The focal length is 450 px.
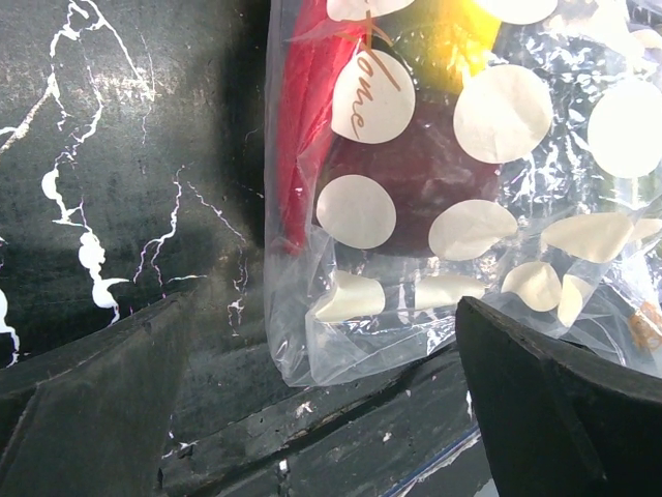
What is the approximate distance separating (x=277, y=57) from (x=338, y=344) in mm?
105

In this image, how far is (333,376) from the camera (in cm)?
17.6

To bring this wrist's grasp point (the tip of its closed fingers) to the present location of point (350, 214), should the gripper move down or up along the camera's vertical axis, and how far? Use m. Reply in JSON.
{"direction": "up", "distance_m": 0.030}

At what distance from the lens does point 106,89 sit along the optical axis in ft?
0.515

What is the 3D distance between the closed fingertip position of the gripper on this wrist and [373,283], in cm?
2.5

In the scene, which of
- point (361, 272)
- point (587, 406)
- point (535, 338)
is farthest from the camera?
point (361, 272)

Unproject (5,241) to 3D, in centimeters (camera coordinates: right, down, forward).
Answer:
(-10.5, -0.2, 14.3)

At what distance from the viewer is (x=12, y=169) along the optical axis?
14.2 cm

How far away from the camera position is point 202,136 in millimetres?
181

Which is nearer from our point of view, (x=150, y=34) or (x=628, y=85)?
(x=628, y=85)

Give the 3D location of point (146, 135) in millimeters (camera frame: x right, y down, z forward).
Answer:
(-69, -42, 167)

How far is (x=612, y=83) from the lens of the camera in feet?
0.456

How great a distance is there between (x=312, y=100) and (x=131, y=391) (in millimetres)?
95

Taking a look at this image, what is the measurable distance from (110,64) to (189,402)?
0.446 feet

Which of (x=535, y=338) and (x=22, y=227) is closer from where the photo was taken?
(x=535, y=338)

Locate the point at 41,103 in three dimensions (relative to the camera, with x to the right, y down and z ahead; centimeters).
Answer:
(-9.5, -4.8, 14.6)

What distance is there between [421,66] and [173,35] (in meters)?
0.099

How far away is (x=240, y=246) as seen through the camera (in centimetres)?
19.8

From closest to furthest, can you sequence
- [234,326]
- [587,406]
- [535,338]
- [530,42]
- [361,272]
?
[587,406] → [535,338] → [530,42] → [361,272] → [234,326]

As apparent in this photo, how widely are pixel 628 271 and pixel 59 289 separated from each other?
0.218m

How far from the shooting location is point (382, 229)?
0.499ft

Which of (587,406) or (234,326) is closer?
(587,406)

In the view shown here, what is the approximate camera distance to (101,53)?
0.509ft

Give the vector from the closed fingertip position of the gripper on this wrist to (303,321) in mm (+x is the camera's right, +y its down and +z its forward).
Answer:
(-8, 8, 18)

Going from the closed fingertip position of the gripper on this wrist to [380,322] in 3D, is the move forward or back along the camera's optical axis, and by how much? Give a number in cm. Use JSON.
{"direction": "forward", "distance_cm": 2.6}

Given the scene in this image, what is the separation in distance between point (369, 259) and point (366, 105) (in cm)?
5.3

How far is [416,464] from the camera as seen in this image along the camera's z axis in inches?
11.80
